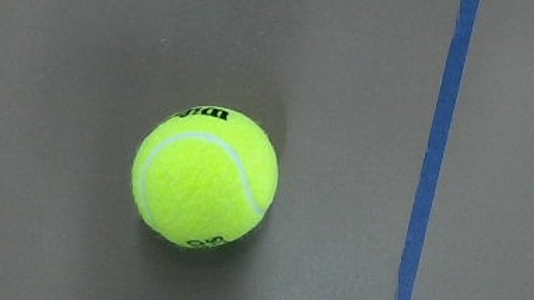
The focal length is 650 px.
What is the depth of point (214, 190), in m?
0.290
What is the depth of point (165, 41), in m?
0.351
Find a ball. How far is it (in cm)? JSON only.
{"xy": [206, 173], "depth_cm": 28.9}
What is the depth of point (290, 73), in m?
0.353
